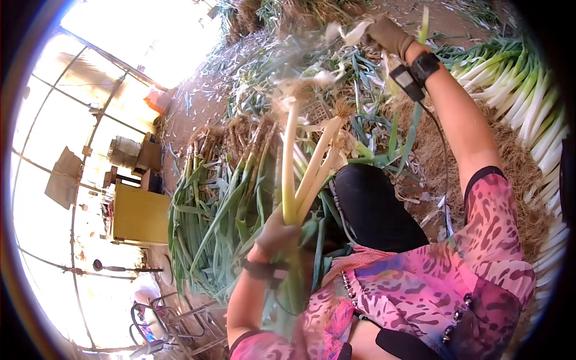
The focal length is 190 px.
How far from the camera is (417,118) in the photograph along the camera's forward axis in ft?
1.614

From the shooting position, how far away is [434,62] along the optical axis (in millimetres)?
180

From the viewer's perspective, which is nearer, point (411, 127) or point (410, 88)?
point (410, 88)

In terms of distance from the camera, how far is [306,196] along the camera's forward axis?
44.2cm

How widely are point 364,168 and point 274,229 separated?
341 mm

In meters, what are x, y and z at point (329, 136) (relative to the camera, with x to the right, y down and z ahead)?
(0.090, -0.108, 0.434)

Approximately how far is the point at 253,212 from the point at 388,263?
0.574 meters

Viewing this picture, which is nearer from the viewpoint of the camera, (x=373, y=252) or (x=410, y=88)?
(x=410, y=88)

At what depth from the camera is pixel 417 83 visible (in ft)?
0.739

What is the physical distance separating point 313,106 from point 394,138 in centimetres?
47.1

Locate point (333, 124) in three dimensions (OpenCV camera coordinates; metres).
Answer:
(0.100, -0.138, 0.426)

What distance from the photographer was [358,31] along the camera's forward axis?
0.817 feet

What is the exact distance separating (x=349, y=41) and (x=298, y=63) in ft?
4.059

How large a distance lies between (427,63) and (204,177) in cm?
107.9

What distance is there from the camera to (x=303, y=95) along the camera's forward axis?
112.8 centimetres

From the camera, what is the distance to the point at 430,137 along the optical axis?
67.9 cm

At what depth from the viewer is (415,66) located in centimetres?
20.8

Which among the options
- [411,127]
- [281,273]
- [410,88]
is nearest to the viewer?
[410,88]

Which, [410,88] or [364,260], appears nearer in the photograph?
[410,88]

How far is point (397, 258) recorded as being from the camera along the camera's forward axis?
0.307 m

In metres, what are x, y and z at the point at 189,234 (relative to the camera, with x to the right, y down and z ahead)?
(-0.526, 0.270, 0.810)

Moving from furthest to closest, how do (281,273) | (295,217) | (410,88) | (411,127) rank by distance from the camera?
(411,127), (295,217), (281,273), (410,88)

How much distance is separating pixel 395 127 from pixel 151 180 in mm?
2892
